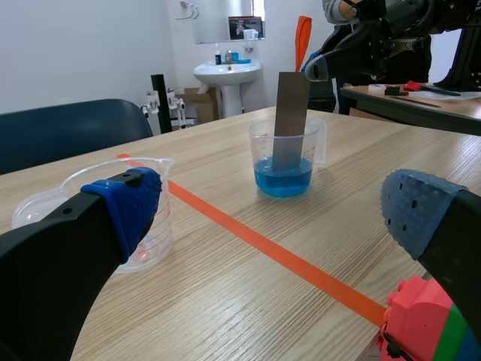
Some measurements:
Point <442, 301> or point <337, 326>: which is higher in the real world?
Point <442, 301>.
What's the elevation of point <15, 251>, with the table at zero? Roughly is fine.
About 0.15 m.
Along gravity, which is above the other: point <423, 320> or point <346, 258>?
Point <423, 320>.
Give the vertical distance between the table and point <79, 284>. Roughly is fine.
About 0.13 m.
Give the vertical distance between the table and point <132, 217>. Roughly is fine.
About 0.14 m.
